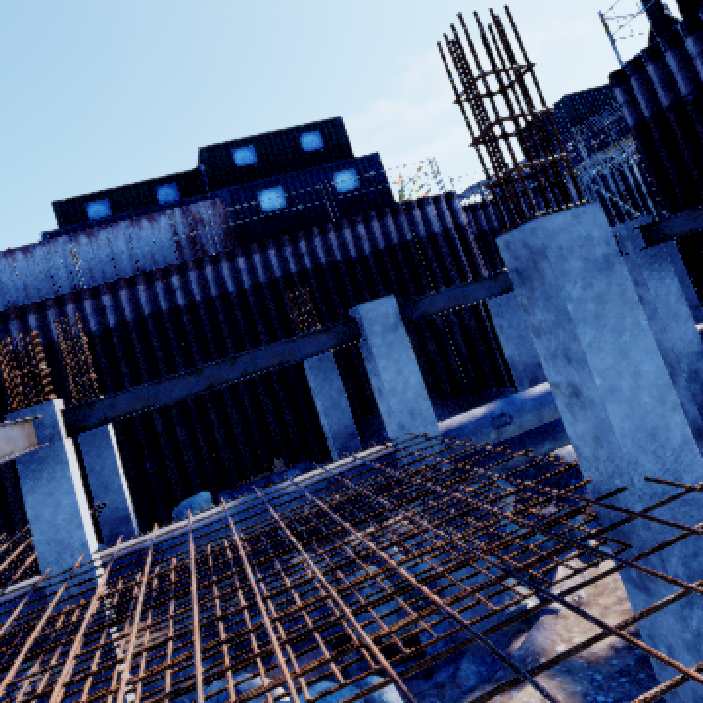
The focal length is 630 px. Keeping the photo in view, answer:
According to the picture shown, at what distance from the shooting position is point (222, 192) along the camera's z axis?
21.1 meters

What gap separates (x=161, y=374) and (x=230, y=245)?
542 cm

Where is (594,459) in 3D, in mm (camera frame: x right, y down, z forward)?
(1838, 760, 5080)

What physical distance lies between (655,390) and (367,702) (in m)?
4.86

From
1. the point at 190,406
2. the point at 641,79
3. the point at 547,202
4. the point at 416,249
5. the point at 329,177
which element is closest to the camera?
the point at 547,202

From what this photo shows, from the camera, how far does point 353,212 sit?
22.3 m

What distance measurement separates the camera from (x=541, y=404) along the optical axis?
40.7ft

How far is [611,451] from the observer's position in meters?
4.83

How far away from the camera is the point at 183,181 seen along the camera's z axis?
25622 millimetres

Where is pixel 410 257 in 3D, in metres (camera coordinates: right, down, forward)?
(1.87, -3.19, 20.20)

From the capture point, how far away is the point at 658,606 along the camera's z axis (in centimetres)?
323

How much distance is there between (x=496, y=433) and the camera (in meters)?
12.1

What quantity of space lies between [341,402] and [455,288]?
5.14 metres

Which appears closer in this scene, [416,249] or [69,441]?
[69,441]

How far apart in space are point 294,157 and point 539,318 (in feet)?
69.3

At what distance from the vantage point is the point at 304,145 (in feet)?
80.5

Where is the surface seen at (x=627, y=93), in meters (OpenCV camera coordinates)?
(5.81, -5.51, 12.71)

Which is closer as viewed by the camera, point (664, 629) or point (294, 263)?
point (664, 629)

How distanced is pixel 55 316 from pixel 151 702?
15510 mm

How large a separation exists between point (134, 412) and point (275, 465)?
995cm

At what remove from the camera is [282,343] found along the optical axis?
372 inches

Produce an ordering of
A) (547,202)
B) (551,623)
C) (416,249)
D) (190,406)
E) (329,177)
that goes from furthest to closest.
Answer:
(329,177) → (416,249) → (190,406) → (551,623) → (547,202)

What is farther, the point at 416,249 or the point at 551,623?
the point at 416,249
